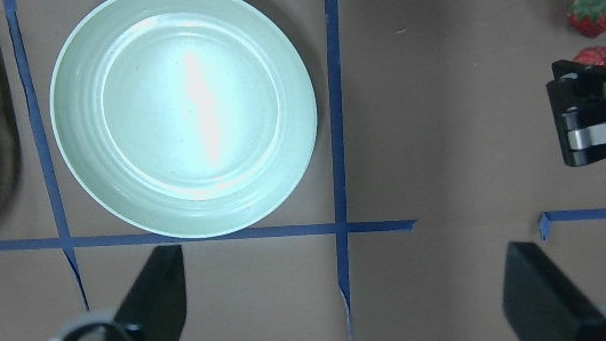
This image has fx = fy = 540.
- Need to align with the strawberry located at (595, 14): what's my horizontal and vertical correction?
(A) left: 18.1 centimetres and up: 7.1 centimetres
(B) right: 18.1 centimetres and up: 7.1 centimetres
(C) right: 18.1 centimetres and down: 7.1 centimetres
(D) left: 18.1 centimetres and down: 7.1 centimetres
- B
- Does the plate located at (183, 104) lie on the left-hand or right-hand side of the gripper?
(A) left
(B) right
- A
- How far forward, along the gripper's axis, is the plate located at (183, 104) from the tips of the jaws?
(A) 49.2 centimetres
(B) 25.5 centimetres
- B
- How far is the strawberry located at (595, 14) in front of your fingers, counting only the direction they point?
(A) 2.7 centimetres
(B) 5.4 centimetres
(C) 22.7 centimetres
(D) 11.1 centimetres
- C
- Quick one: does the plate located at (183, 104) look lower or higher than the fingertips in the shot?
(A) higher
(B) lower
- A
